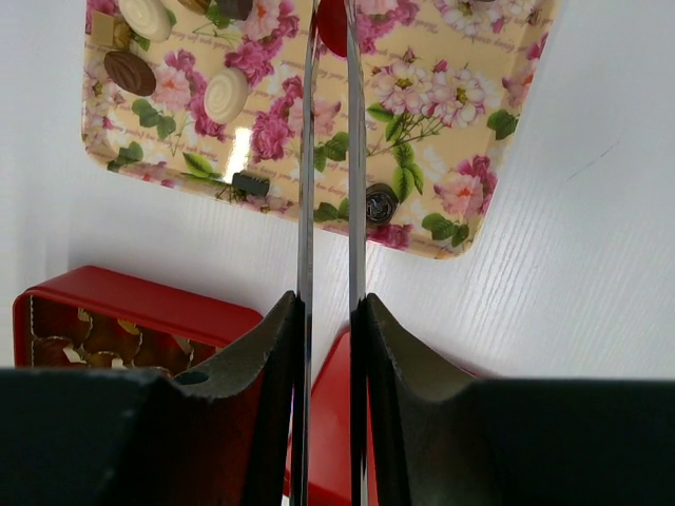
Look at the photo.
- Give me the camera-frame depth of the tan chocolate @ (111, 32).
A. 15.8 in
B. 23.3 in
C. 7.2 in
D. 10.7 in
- D
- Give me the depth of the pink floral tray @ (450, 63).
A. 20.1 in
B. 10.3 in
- B
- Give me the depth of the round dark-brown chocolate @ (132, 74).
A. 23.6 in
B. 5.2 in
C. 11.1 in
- C
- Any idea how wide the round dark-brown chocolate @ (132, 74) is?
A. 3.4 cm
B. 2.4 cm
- B
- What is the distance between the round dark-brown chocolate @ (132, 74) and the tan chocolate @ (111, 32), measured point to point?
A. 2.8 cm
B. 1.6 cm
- A
